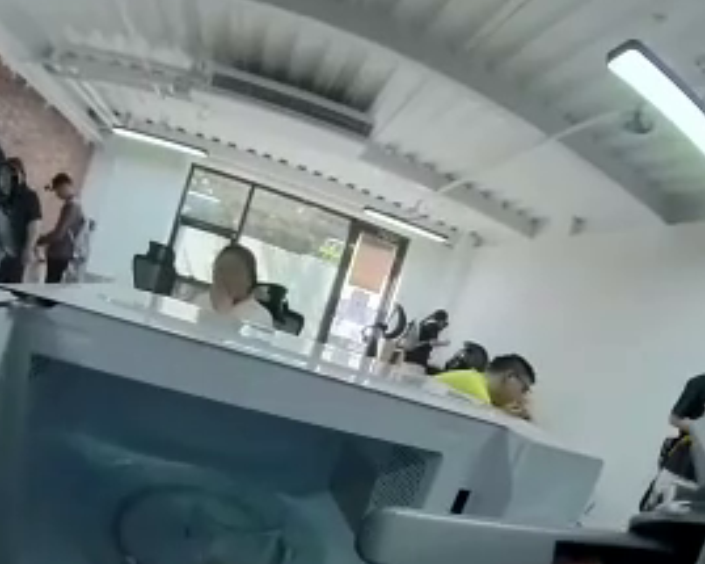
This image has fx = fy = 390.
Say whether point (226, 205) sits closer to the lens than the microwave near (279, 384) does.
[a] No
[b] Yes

a

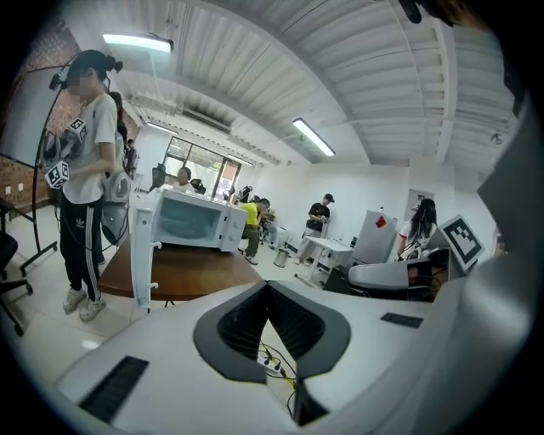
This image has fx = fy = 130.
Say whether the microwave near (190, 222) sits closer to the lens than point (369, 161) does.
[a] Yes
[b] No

a

